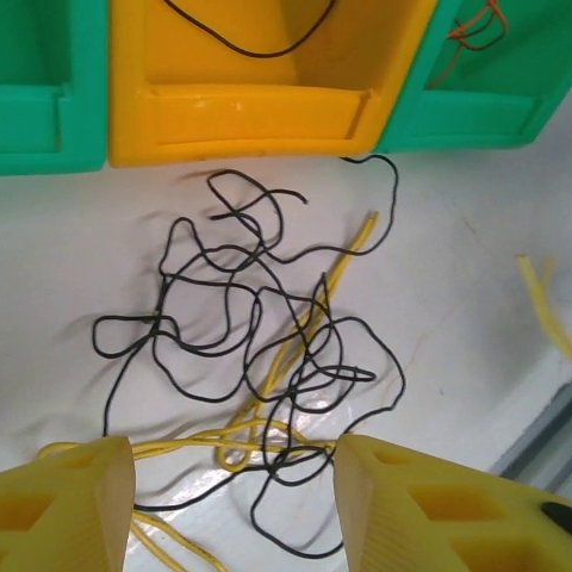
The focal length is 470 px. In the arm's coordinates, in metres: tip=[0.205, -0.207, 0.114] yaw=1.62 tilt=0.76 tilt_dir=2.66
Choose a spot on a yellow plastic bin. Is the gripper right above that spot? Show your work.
Yellow plastic bin: at (192, 100)
Going straight down, the gripper lands at: (125, 419)
Gap right in the picture ≈ 0.009 m
Gap up in the picture ≈ 0.109 m
Picture right, in the arm's axes = (cos(yaw), sin(yaw)) = (cos(1.62), sin(1.62)) = (-0.049, 0.999)
Picture up, in the arm's axes = (-sin(yaw), cos(yaw)) = (-0.999, -0.049)
Move = gap right × picture right + gap up × picture up = 0.009 × (-0.049, 0.999) + 0.109 × (-0.999, -0.049) = (-0.109, 0.004) m
Target = tip + move = (0.205, -0.207) + (-0.109, 0.004) = (0.096, -0.203) m
Length of the move = √((-0.109)² + 0.004²) = 0.109 m
Lined up (within 0.02 m)? 0.109 ≥ 0.02, so no
